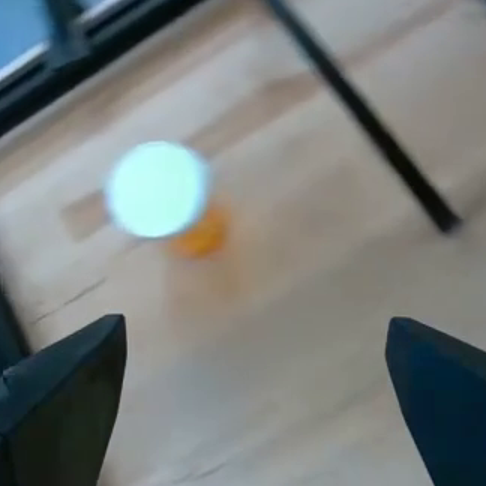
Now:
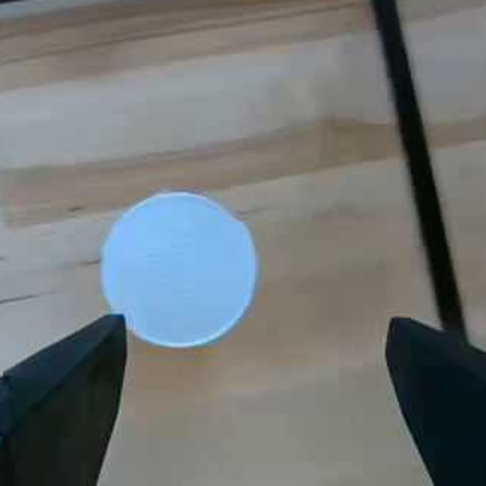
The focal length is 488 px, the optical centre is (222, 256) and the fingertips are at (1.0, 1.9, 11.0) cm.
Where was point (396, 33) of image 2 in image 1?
[288, 12]
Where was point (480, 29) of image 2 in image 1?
out of view
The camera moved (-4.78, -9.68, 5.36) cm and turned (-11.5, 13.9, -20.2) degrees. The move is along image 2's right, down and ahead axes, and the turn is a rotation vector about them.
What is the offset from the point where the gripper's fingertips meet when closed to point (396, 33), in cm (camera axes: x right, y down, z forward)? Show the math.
Same point in image 1: (288, 12)
Lens distortion: small
With the camera's turn undone = (288, 12) rotated by (11.5, -13.9, 20.2) degrees = (279, -93)
Shift in y = -93 − 33 = -126 px
Pixels from centre = -93 − 256 = -349 px
Depth = (focal length × move down − pixels from centre × move ahead) ÷ shift = (488 × (-9.68) − (-349) × 5.36) ÷ (-126) = (-4723.84 − (-1870.64)) ÷ (-126) = -2853.2 ÷ (-126) = 22.6 cm
Right of the camera ≈ 8.2 cm
Down from the camera ≈ -10.4 cm
From the fingertips = (right, down, depth) − fingertips = (8.2, -10.4, 22.6) − (1.0, 1.9, 11.0) = (7.2, -12.3, 11.6) cm
Between the fingers? no
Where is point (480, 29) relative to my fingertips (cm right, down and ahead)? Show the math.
Same point in image 1: out of view, so can't triangulate
Estimated depth ≈ 23.0 cm
Right of the camera ≈ 12.4 cm
Down from the camera ≈ -10.9 cm
From the fingertips = (right, down, depth) − fingertips = (12.4, -10.9, 23.0) − (1.0, 1.9, 11.0) = (11.4, -12.8, 12.0) cm
Between the fingers? no
